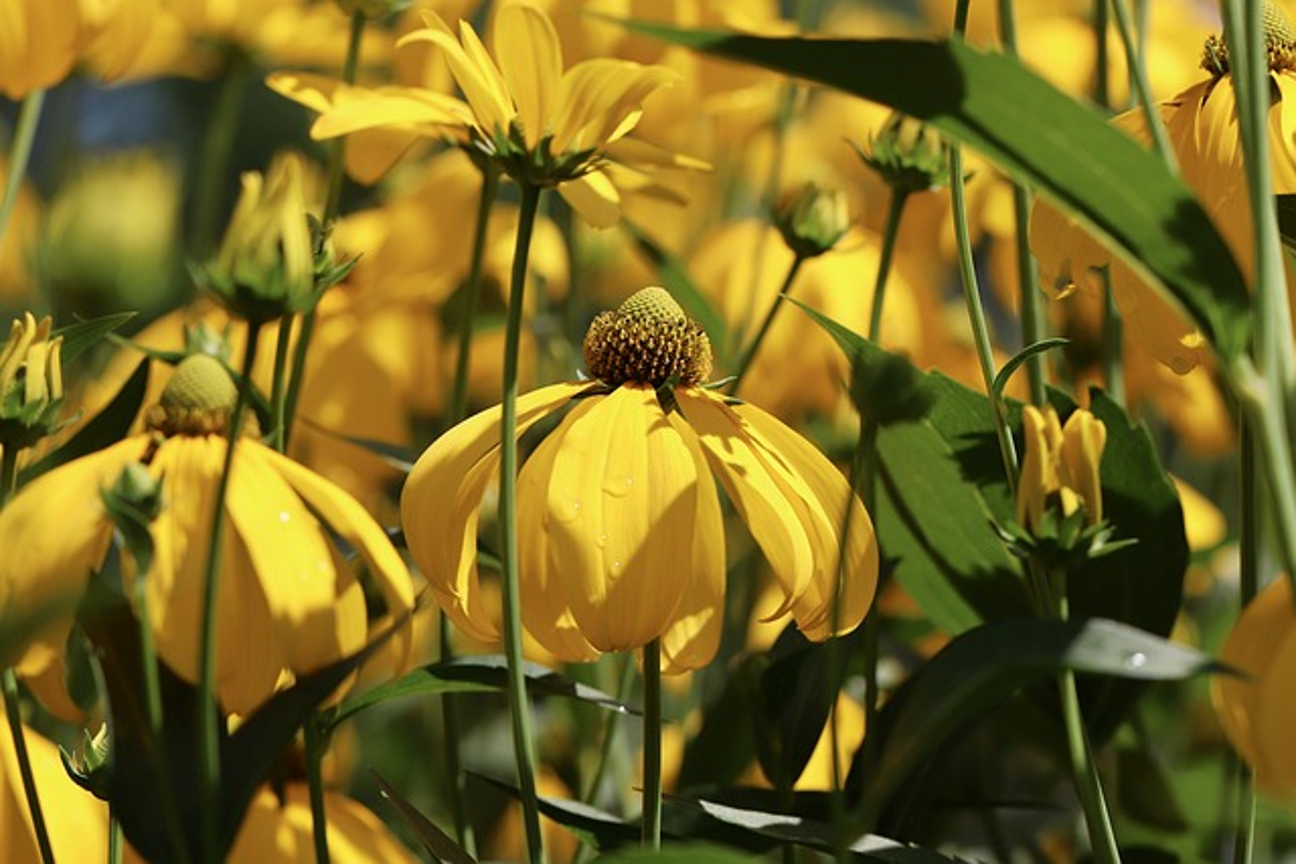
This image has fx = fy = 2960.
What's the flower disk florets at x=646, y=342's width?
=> ~21 mm
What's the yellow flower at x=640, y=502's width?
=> ~72 mm
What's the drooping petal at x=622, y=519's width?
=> ~22 mm
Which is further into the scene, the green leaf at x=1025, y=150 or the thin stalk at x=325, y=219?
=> the thin stalk
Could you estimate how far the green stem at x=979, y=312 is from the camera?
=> ~470 mm
